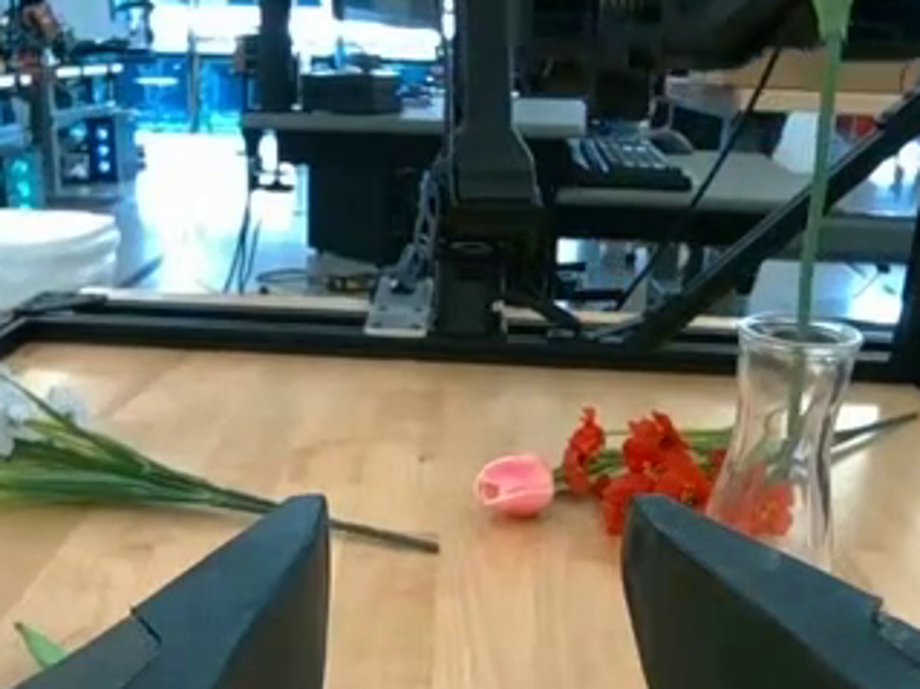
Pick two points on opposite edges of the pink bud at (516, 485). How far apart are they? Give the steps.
Physical span ≈ 4.4 cm
Opposite edges: (474, 485), (555, 485)
Span in pixels = 555 - 474 = 81 px
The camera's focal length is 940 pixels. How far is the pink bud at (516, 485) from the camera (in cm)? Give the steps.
Depth = focal length * physical span / span in pixels = 940 * 4.4 / 81 = 51.1 cm
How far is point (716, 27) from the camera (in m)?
0.369
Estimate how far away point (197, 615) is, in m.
0.075
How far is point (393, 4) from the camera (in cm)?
129.2
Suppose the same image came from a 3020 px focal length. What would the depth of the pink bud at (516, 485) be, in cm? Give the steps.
Depth = focal length * physical span / span in pixels = 3020 * 4.4 / 81 = 164.0 cm
